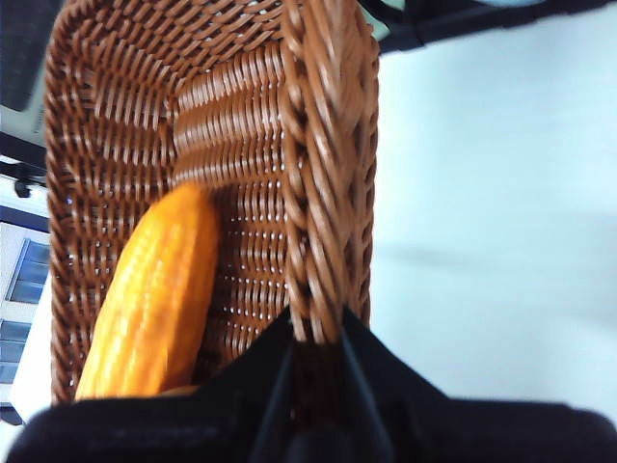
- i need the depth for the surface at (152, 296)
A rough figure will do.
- From the lens, the surface at (152, 296) is about 189 mm away.
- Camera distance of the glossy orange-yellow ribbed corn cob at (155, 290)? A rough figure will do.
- The scene depth at the glossy orange-yellow ribbed corn cob at (155, 290) is 190 mm.
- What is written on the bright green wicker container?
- The wicker is brown, with no visible writing.
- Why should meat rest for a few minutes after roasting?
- Resting lets the juices settle back into the meat so it stays moist when cut.
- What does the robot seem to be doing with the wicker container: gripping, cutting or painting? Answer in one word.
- Gripping
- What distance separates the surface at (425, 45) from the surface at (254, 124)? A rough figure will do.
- The 3D distance between the surface at (425, 45) and the surface at (254, 124) comes to 276 mm.
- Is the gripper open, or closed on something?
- Closed on the woven rim.
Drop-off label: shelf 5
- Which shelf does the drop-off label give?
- Shelf 5
